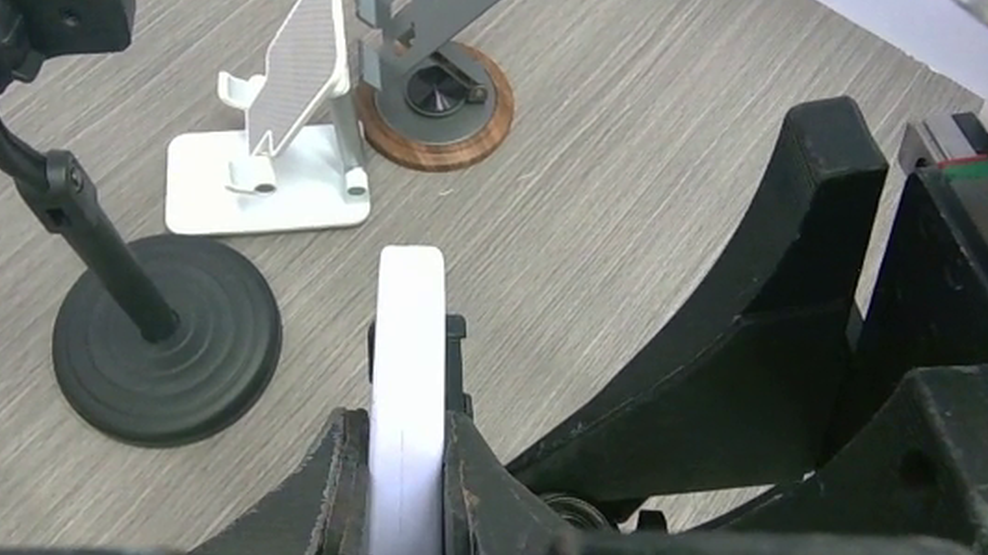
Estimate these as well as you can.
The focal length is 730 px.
The black stand located at (x=168, y=336) right of jaws?
Options: No | Yes
Answer: No
When the white phone located at (x=409, y=336) is moved to the black stand located at (x=168, y=336), does it go right or left in the photo?
Options: right | left
Answer: left
does moving the black stand located at (x=168, y=336) to the white phone located at (x=409, y=336) mean bringing it closer to the camera or farther from the camera?
Options: farther | closer
Answer: closer
